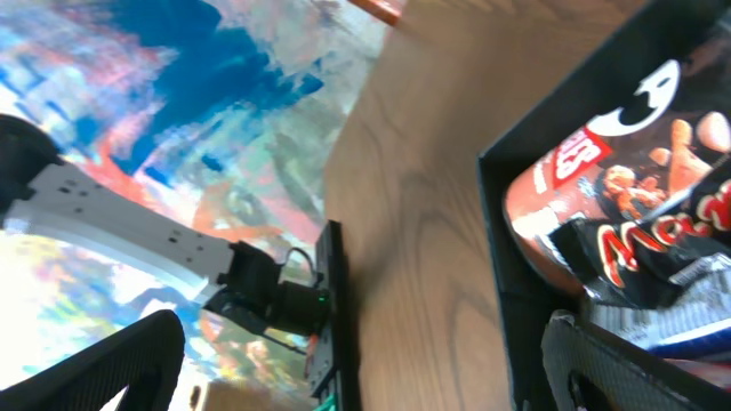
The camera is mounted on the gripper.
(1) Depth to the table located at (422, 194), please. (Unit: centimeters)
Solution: 41 cm.
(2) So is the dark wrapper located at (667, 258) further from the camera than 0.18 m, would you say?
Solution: No.
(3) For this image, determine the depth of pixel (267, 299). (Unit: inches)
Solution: 17 in.
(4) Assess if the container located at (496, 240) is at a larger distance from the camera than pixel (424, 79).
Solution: No.
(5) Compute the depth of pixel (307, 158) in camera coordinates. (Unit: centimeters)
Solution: 101 cm.
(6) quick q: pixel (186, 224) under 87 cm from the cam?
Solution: No.
